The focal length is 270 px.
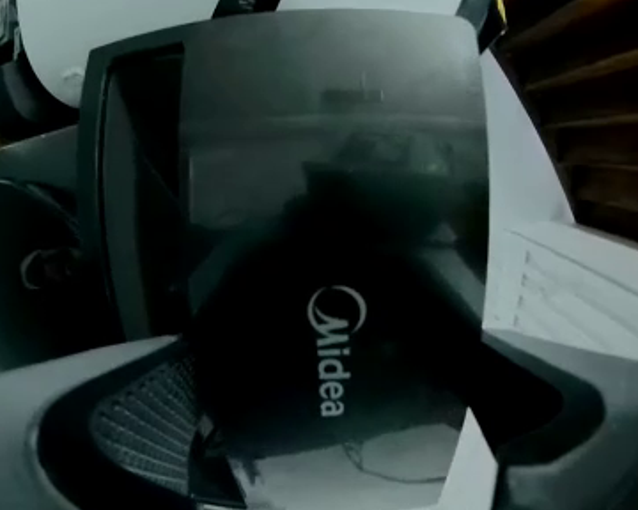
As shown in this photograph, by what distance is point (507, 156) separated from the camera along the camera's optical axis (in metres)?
1.41

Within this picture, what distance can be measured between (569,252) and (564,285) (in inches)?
20.26

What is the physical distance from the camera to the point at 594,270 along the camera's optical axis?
1243 millimetres

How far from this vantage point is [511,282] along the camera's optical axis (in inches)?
98.89

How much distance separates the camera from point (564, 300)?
1.79 m

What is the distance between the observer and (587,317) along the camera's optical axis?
152.7cm

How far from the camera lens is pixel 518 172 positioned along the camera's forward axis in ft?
4.73

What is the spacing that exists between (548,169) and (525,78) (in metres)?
0.66

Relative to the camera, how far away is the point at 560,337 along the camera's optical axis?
1.84 metres

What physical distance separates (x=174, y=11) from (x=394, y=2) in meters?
0.30

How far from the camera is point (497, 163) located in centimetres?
143.8

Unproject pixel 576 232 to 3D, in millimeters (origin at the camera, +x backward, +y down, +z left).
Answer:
(-1369, -74, -1756)

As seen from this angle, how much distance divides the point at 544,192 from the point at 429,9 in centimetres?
188.6

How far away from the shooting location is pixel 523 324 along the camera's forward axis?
7.918 ft

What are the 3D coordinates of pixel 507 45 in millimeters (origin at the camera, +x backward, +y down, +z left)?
(-1029, -1192, -1095)

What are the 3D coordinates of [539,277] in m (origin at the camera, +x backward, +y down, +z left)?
(-2.119, 0.298, -2.095)
